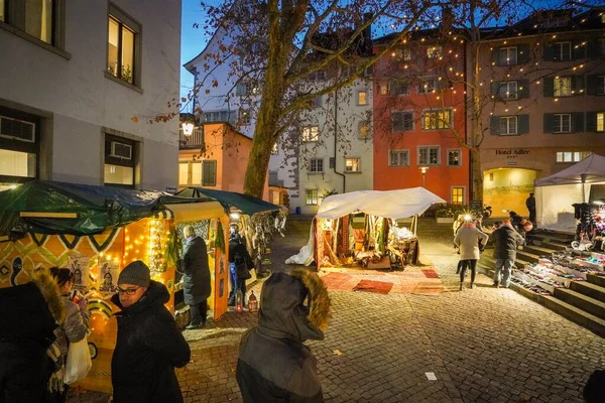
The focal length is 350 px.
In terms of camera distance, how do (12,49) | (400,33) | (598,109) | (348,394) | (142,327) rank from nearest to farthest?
1. (142,327)
2. (348,394)
3. (12,49)
4. (400,33)
5. (598,109)

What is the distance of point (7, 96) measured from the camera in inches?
266

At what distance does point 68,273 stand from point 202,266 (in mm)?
2842

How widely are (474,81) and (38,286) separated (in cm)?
2492

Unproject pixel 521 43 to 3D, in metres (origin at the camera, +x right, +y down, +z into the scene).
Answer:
(16.72, -12.03, 27.03)

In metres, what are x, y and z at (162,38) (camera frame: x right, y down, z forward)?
(-4.42, -5.15, 11.22)

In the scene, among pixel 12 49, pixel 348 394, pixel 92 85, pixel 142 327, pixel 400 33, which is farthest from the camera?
pixel 400 33

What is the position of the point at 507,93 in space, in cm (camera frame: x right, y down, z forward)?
(1585, -837, 2739)

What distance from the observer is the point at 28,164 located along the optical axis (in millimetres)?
7477

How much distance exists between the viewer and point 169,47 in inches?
454

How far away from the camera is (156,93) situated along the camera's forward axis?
10.9 meters

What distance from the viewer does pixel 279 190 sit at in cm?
3400

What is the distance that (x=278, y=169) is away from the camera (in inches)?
1372

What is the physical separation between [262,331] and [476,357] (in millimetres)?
5064

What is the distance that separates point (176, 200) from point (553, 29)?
31191 mm

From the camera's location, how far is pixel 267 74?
10.2 m

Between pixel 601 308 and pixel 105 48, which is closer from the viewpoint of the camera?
pixel 601 308

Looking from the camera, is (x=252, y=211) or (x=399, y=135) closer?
(x=252, y=211)

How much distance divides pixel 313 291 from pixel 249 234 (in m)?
9.78

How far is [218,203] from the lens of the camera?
23.4ft

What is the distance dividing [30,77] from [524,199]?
31692 millimetres

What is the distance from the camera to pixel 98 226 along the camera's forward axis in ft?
14.1

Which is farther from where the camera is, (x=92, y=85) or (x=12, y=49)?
(x=92, y=85)
